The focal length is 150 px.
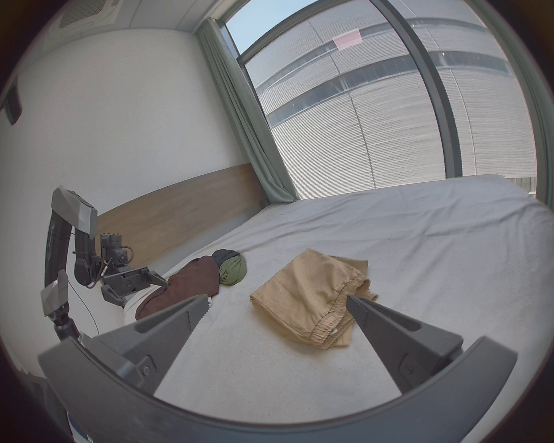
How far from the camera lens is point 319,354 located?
200 millimetres

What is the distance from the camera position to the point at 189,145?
1018 mm

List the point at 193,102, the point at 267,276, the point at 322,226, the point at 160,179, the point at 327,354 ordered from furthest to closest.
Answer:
the point at 193,102
the point at 160,179
the point at 322,226
the point at 267,276
the point at 327,354

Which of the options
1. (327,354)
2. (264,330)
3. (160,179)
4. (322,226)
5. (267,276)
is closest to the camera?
(327,354)

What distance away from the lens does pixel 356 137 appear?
0.954 m

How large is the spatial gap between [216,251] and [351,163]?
1.125 metres

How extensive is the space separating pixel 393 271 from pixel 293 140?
1.254 meters

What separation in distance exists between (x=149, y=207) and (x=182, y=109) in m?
0.895

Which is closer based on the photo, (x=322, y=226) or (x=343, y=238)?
(x=343, y=238)

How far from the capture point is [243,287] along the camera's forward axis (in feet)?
1.504

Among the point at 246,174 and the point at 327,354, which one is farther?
the point at 246,174

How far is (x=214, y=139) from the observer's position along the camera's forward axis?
1.199 meters

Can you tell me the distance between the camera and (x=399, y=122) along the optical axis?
29.09 inches

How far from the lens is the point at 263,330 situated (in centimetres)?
28.9

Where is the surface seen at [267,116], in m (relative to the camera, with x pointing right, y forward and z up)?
(-0.078, 1.237, 0.998)

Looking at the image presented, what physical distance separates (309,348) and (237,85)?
1.761 meters

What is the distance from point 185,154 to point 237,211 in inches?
24.93

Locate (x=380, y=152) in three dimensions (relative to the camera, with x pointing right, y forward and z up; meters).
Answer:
(0.768, 0.907, 0.515)

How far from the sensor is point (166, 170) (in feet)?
2.899

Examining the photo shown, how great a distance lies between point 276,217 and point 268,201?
56.0 cm

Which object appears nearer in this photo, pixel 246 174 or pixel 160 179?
pixel 160 179

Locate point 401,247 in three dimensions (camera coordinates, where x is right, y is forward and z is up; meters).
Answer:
(0.356, 0.347, -0.073)

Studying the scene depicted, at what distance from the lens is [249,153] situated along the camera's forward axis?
1.296 metres
